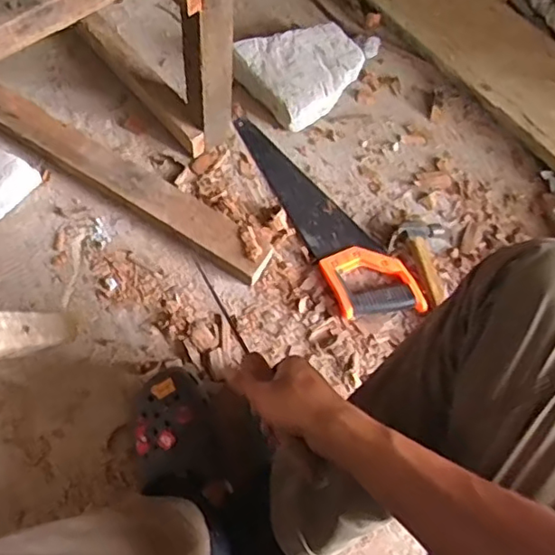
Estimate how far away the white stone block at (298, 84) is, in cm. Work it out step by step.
Endpoints: (233, 53), (377, 53)
Actual span ≈ 25.5 cm
Span in pixels = 377 − 233 = 144 px
Focal length ≈ 590 px
Depth = focal length × actual span ÷ span in pixels = 590 × 25.5 ÷ 144 = 104.5 cm
